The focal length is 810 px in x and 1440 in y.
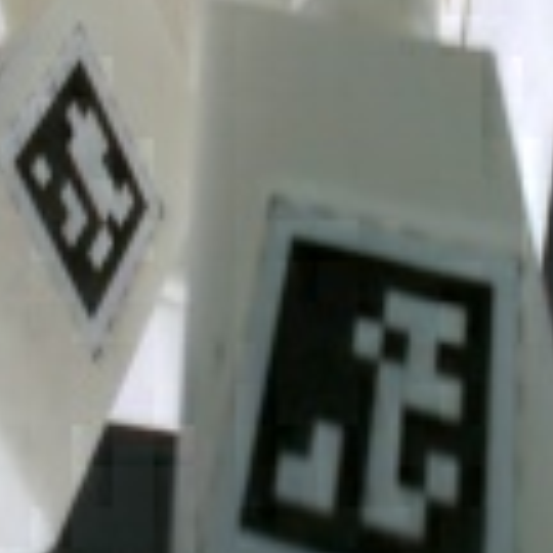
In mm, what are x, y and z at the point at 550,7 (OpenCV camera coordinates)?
(55, -30, 157)

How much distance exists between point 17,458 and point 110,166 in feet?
0.120

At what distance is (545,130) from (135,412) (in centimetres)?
10.2

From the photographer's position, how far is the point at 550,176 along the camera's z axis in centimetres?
17.2

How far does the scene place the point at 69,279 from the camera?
137 mm

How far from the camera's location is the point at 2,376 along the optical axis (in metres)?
0.126

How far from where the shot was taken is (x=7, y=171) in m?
0.134

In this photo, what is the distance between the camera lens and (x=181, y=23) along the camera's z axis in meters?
0.181

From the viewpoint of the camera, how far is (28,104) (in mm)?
141

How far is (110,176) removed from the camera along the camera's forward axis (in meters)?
0.148

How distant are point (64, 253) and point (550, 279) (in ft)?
0.416

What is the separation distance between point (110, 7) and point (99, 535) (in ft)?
0.395

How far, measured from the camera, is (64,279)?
0.449 ft

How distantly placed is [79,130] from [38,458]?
0.117ft

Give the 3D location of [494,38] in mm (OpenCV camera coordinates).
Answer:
(44, -27, 160)

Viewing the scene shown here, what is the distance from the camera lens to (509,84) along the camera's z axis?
0.163 m

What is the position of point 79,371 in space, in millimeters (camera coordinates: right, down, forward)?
(-32, 9, 135)
